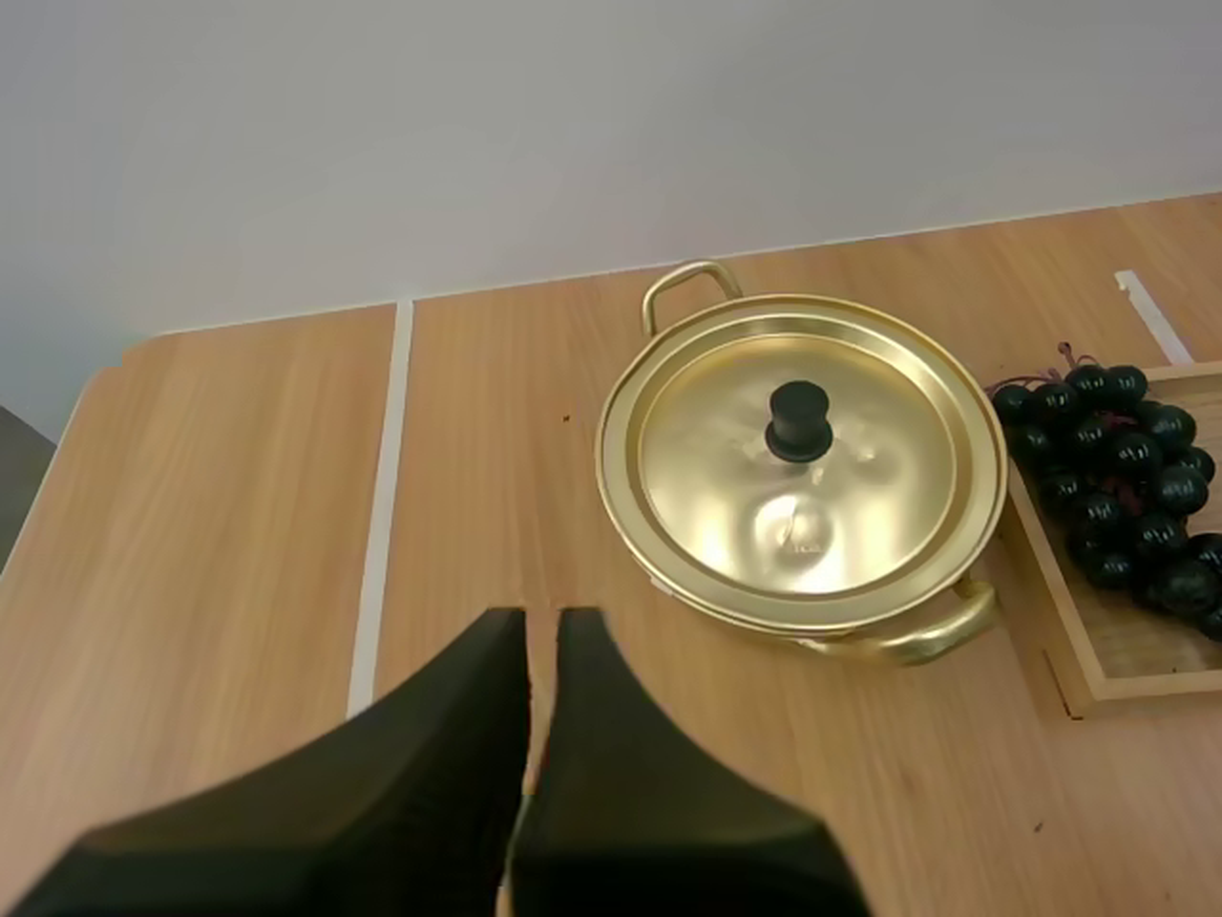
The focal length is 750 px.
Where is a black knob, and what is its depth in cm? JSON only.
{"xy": [800, 423], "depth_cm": 29.2}
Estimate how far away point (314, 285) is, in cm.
48.8
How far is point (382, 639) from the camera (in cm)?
36.9
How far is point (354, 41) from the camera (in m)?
0.360
